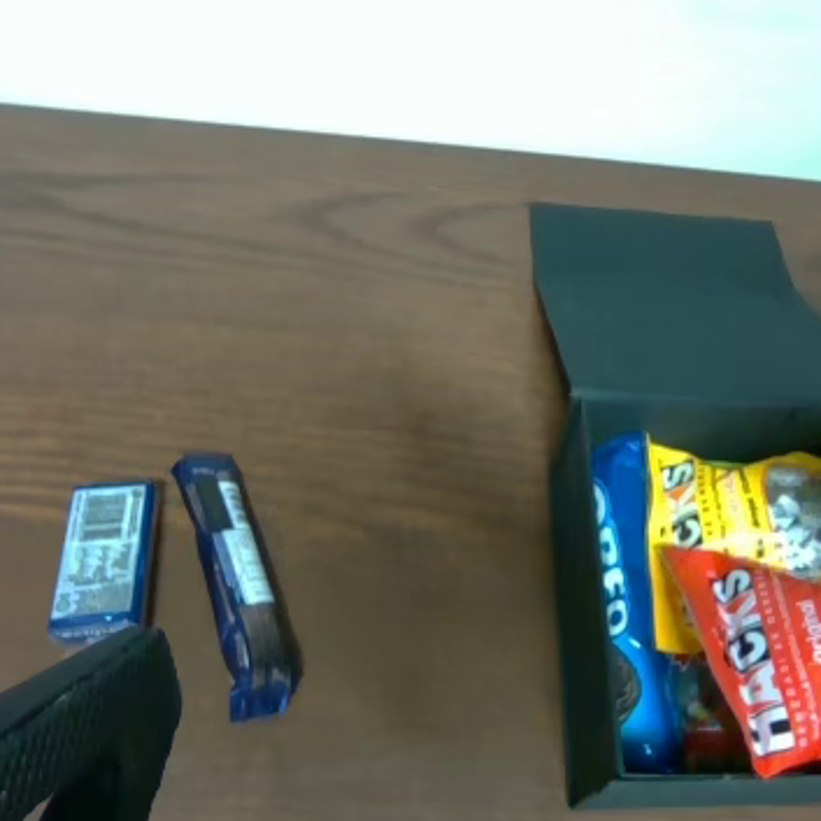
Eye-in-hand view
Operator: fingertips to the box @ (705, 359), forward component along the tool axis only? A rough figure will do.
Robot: 0.34 metres
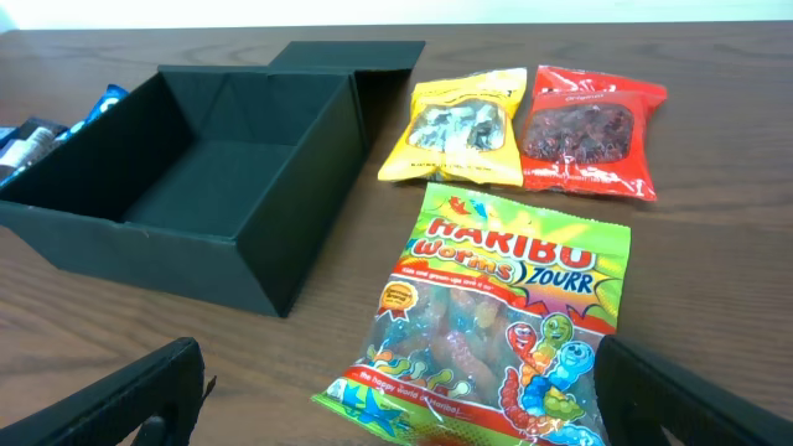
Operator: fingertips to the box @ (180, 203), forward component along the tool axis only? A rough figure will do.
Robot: 0.26 metres
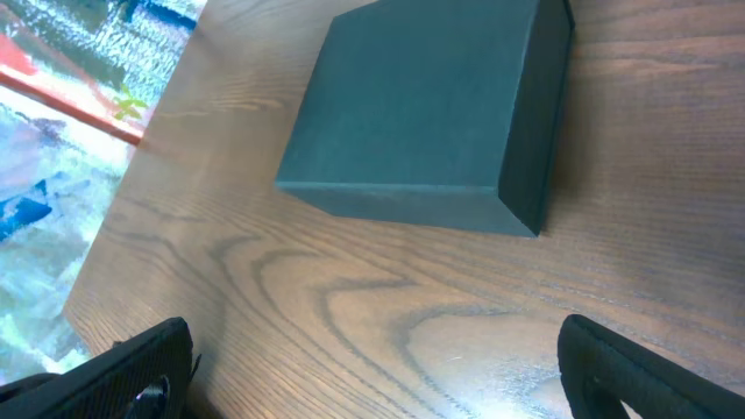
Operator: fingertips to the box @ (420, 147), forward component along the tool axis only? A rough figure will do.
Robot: 0.16 metres
